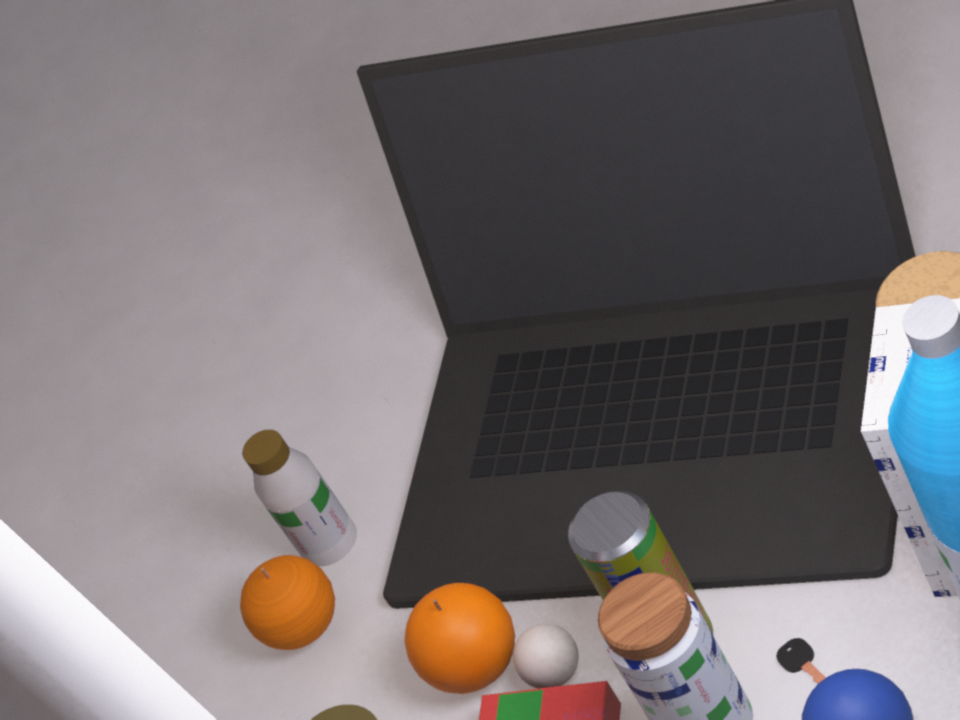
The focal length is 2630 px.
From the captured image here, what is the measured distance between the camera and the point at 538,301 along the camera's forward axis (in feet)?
6.255

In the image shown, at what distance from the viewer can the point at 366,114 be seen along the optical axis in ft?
7.128

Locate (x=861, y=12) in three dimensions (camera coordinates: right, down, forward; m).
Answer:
(0.293, -0.267, 2.023)

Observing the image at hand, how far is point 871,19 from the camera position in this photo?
2013mm

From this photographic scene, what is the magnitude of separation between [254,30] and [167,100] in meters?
0.099

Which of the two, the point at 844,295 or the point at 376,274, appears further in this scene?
the point at 376,274

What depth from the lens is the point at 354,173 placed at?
2.129 meters

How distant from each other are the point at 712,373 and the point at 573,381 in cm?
10.5

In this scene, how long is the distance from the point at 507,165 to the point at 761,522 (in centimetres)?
32.2

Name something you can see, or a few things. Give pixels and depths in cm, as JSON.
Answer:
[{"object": "key", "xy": [798, 658], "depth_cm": 165.2}, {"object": "laptop", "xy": [648, 296], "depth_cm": 187.6}]

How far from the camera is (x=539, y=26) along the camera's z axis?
7.089 ft

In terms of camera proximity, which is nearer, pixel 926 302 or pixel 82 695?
pixel 82 695

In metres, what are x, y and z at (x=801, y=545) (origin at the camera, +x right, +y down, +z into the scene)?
(0.207, 0.120, 1.698)

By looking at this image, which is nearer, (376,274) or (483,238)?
(483,238)

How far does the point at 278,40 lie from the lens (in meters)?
2.285

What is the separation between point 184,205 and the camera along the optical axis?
7.173 feet

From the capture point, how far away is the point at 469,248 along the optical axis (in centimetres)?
190.1

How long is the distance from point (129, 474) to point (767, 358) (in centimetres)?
50.9
